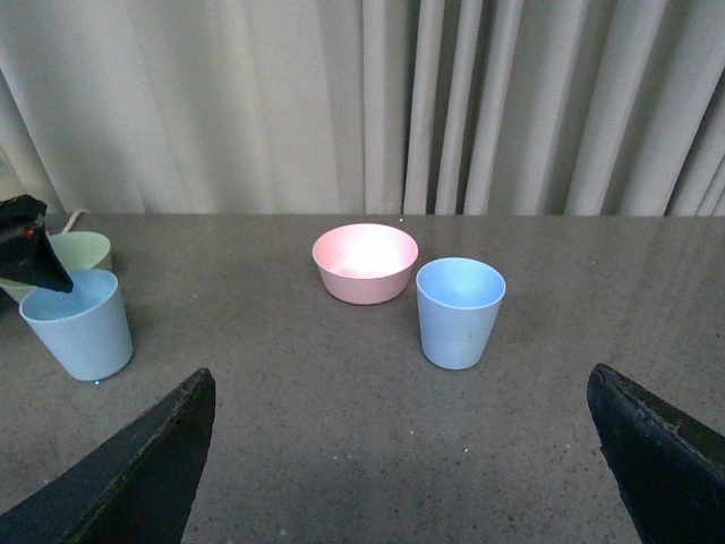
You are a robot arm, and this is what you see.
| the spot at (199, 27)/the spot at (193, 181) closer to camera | The spot at (199, 27) |
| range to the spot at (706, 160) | 62 cm |
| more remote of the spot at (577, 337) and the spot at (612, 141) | The spot at (612, 141) |
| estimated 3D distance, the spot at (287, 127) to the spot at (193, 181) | 18 cm |
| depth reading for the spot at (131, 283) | 55 cm |
